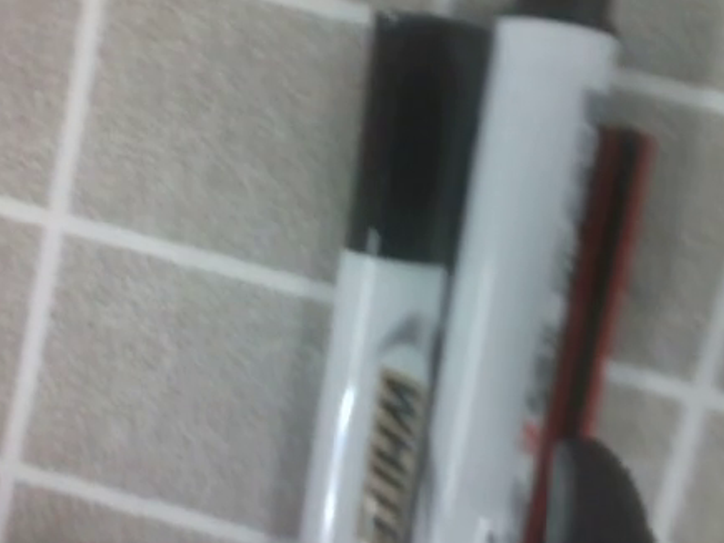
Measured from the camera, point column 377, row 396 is 14.5 cm away.
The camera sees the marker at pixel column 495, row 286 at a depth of 14.1 cm.
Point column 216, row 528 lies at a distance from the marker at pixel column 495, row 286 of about 6.5 cm.
